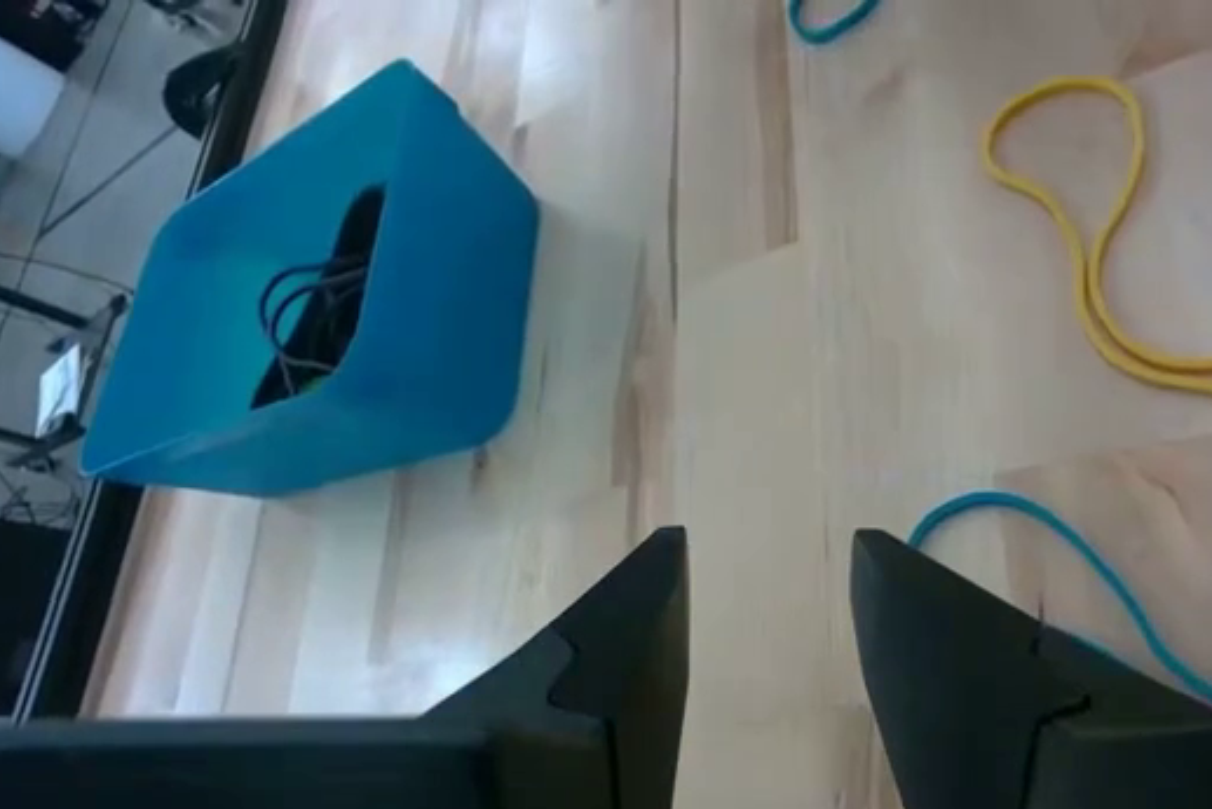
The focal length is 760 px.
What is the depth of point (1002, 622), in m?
0.075
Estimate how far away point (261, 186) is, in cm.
31.5
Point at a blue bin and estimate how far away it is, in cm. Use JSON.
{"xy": [411, 402], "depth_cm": 23.4}
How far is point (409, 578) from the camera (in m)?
0.269
